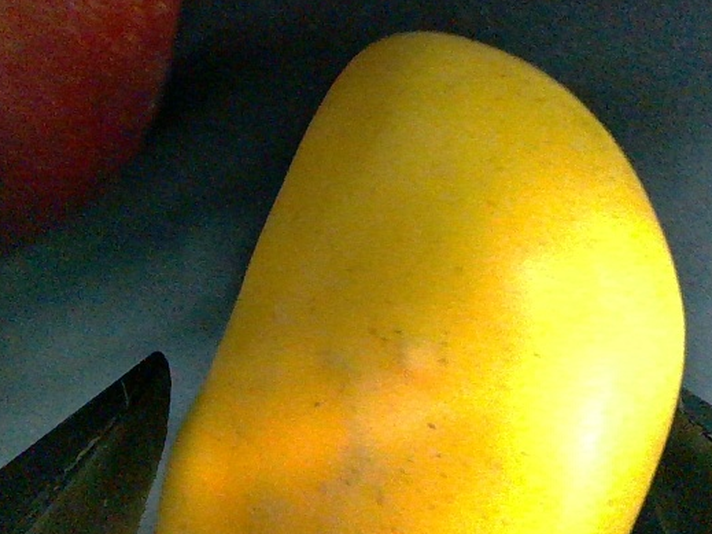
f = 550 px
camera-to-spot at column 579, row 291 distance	0.063 m
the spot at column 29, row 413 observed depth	0.145 m
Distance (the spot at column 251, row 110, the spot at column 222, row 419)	0.067 m
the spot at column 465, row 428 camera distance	0.061 m
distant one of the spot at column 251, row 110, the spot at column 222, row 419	the spot at column 251, row 110
